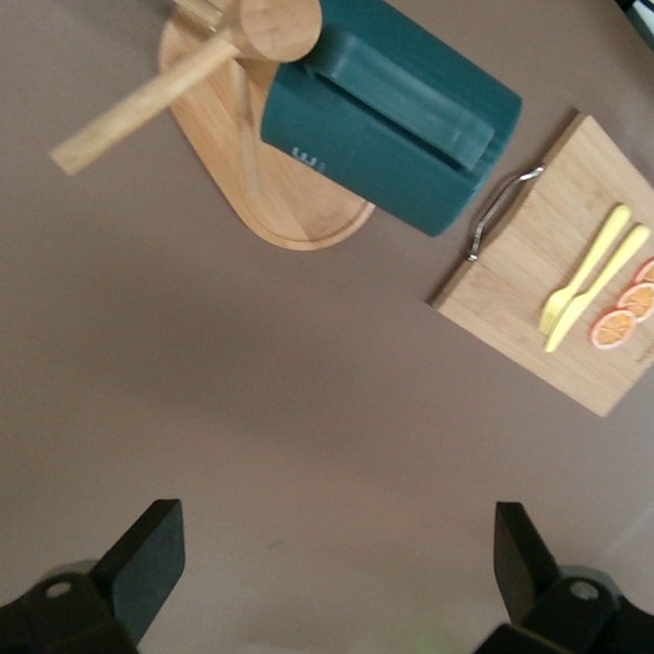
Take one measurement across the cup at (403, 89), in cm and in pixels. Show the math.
True size ≈ 6.6 cm
Opposite edges: (346, 187), (434, 36)
Size in the image = √((434 − 346)² + (187 − 36)²) = 175 px
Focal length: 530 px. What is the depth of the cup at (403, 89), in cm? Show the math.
Distance from the camera = focal length × true size ÷ size in the image = 530 × 6.6 ÷ 175 = 20.0 cm
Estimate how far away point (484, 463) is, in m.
0.708
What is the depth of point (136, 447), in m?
0.535
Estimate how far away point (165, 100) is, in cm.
18.9
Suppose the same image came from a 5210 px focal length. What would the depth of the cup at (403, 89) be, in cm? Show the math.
Distance from the camera = focal length × true size ÷ size in the image = 5210 × 6.6 ÷ 175 = 196.5 cm
